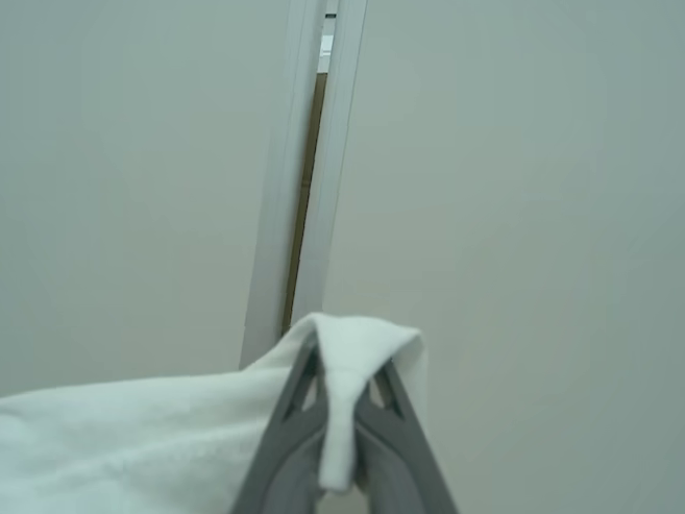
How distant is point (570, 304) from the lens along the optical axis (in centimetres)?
47.9

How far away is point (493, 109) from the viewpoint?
51.7cm

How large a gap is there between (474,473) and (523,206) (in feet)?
0.839

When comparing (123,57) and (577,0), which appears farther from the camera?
(123,57)

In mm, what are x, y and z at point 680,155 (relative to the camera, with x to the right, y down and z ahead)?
(305, -90, 480)

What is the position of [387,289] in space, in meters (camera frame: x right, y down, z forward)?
(0.045, 0.033, 0.514)

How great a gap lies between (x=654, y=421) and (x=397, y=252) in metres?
0.274

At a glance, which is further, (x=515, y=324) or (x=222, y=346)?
(x=222, y=346)

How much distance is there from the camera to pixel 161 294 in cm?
58.8

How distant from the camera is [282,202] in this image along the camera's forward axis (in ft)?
1.906

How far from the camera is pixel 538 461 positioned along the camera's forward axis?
0.463 m

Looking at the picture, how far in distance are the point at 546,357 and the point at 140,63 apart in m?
0.566

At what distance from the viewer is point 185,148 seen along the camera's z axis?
60.6 cm

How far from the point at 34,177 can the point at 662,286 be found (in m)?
0.709

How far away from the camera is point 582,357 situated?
47.0 centimetres

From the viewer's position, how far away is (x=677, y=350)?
17.94 inches

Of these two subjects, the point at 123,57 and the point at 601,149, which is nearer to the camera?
the point at 601,149

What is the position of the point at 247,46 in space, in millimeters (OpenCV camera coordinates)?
(-109, -240, 604)

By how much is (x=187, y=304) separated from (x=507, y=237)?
1.152 feet

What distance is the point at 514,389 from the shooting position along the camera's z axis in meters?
0.477

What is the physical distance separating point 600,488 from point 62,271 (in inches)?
24.67
